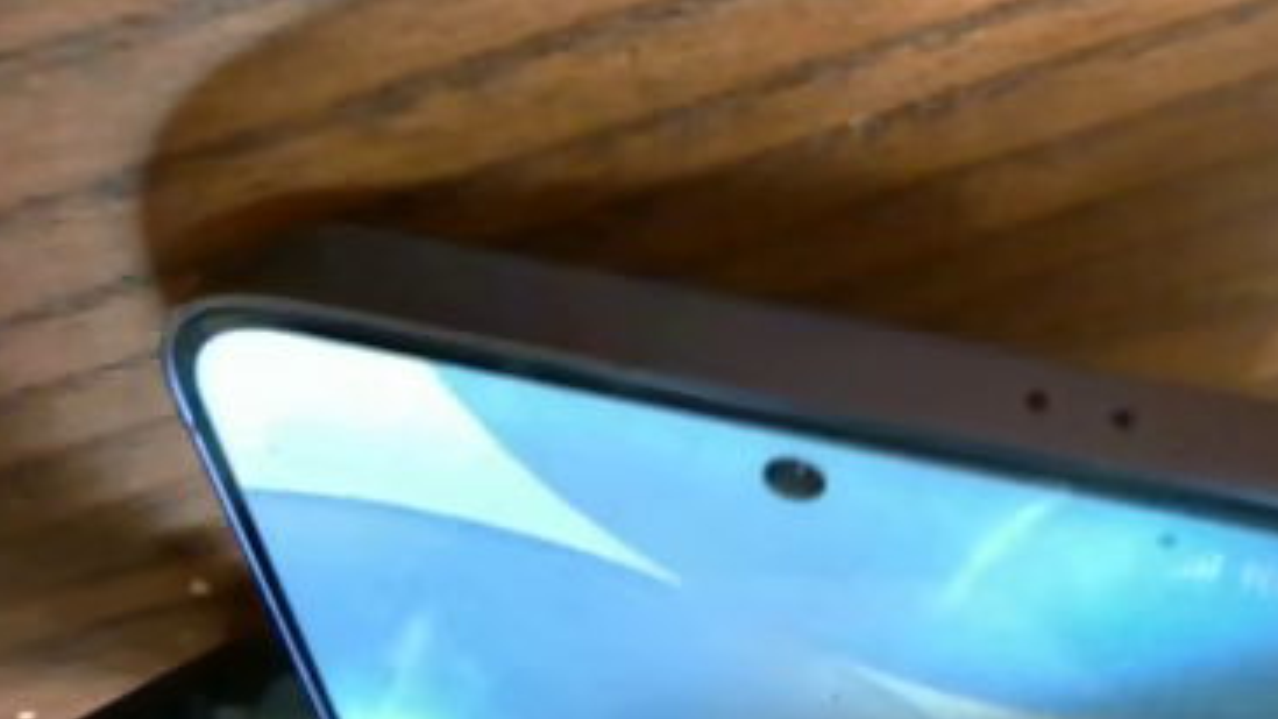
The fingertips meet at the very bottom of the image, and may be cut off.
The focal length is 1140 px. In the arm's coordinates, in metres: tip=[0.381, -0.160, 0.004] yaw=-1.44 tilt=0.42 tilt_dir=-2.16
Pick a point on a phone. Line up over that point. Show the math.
Phone: pixel (811, 616)
Spot straight below the gripper: (786, 693)
Gap right in the picture ~ 0.000 m
Gap up in the picture ~ 0.021 m
Picture right, in the arm's axes = (cos(yaw), sin(yaw)) = (cos(-1.44), sin(-1.44)) = (0.130, -0.991)
Picture up, in the arm's axes = (-sin(yaw), cos(yaw)) = (0.991, 0.130)
Move = gap right * picture right + gap up * picture up = 0.000 * (0.130, -0.991) + 0.021 * (0.991, 0.130) = (0.021, 0.003) m
Goal = tip + move = (0.381, -0.160) + (0.021, 0.003) = (0.402, -0.157) m
Length of the move = sqrt(0.021**2 + 0.003**2) = 0.021 m
Lined up before moving (within 0.02 m)? 0.021 >= 0.02, so no
